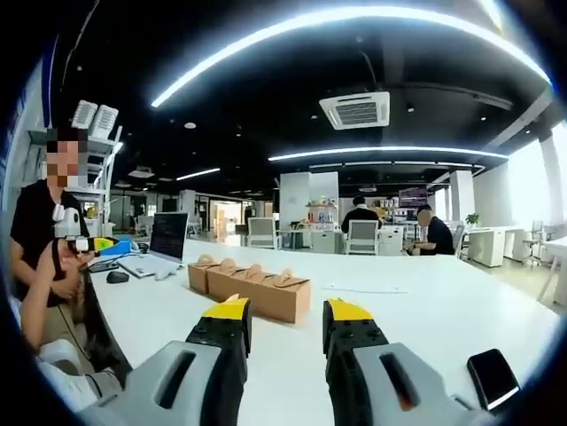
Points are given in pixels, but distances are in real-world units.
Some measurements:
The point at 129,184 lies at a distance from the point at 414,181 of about 8.9 metres.
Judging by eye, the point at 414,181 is 4.7 metres from the camera.
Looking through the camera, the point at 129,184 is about 4.3 metres away.
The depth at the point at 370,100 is 1.9 metres.
